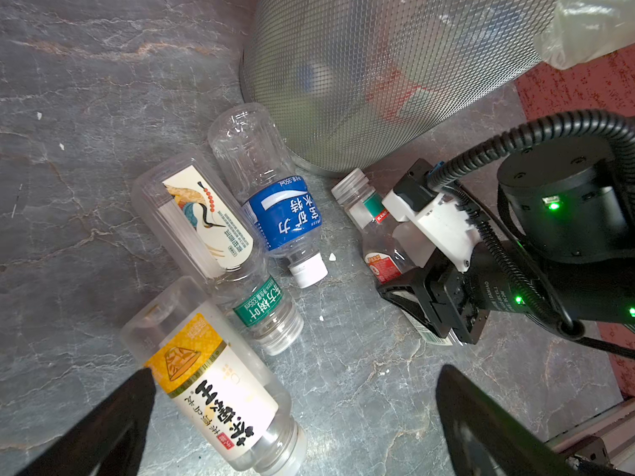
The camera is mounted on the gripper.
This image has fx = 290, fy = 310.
(1) which is closer to the gripper fingertips, the blue-label bottle @ <284, 218> or the green-label bottle @ <265, 315>?
Solution: the green-label bottle
(2) Holding the camera still, in which sideways direction must the bird-label bottle @ <199, 218> be moved to be centred in the image?
Solution: right
(3) So, are my fingers currently right of the yellow-label bottle @ <212, 390>? Yes or no?
Solution: yes
(4) Is advancing the gripper 3.2 centimeters enough to take its fingertips past the yellow-label bottle @ <212, 390>? Yes or no?
Solution: no
(5) Down or up in the picture: which way must the yellow-label bottle @ <212, 390> go to end up at the green-label bottle @ <265, 315>?
Solution: up
